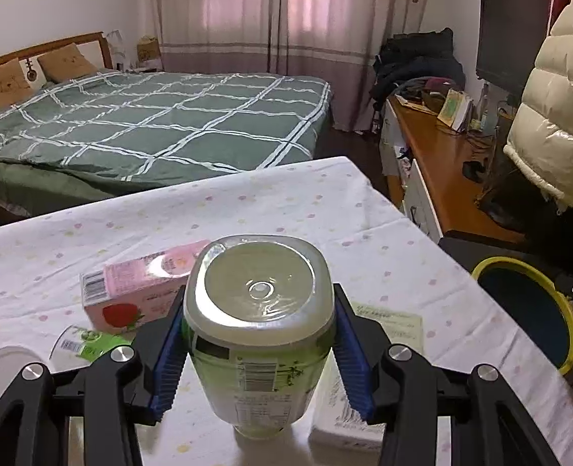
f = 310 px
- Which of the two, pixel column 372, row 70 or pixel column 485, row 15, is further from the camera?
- Pixel column 372, row 70.
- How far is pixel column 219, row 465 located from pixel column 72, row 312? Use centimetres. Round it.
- Roughly 20 centimetres.
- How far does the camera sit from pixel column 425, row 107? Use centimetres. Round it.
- Its depth is about 176 centimetres.
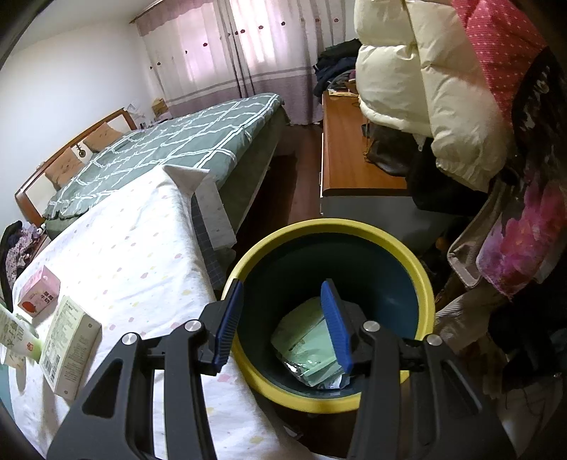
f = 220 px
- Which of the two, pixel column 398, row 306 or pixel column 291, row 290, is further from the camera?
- Pixel column 291, row 290.
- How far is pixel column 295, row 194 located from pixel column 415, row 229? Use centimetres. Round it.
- Roughly 114 centimetres.
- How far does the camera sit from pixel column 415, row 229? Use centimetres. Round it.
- Its depth is about 59 centimetres.
